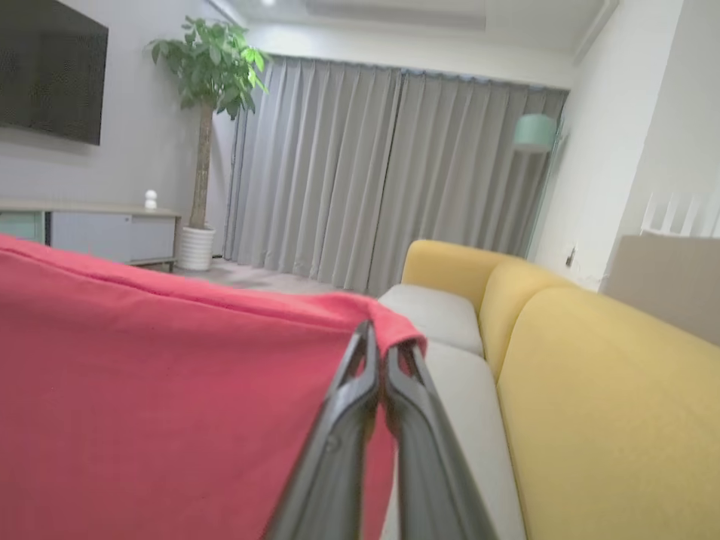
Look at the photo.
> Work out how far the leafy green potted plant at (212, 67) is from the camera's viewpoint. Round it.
About 286cm
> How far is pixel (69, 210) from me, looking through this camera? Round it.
About 205cm
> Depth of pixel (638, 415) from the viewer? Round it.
About 43cm
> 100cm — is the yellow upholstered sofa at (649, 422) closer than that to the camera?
Yes
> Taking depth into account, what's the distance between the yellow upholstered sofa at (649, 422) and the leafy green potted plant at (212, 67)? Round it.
About 329cm
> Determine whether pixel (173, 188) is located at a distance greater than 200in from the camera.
No
